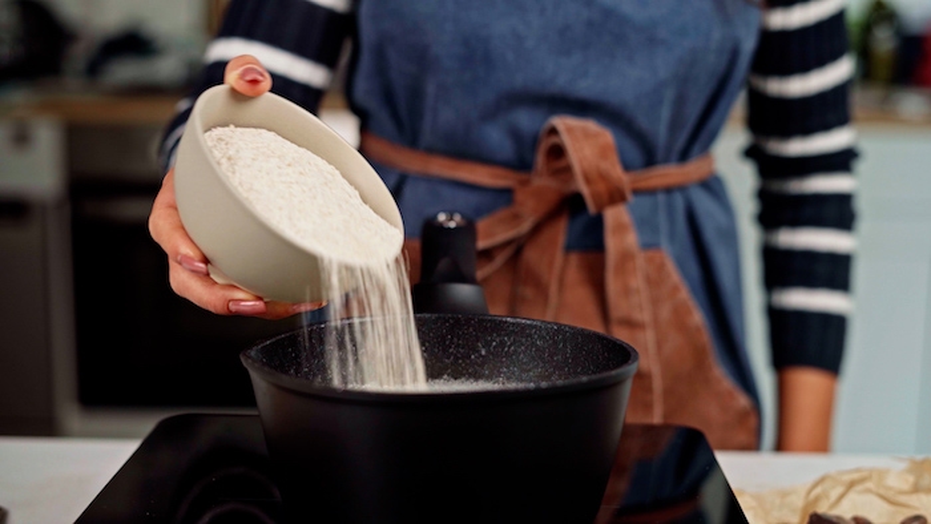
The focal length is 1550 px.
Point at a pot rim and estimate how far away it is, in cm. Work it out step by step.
Location: (443, 394)
Edges: (252, 374), (635, 370)
Apparent size = √((635 - 252)² + (374 - 370)²) = 383 px
Actual size ≈ 17.9 cm
Depth = focal length · actual size / apparent size = 1550 · 17.9 / 383 = 72.4 cm
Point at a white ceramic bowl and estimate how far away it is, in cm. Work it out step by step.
Location: (238, 218)
Edges: (222, 85), (297, 301)
Apparent size = √((297 - 222)² + (301 - 85)²) = 229 px
Actual size ≈ 11.9 cm
Depth = focal length · actual size / apparent size = 1550 · 11.9 / 229 = 80.5 cm
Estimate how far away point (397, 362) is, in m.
0.842
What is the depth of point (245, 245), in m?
0.791
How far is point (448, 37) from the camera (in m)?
1.153
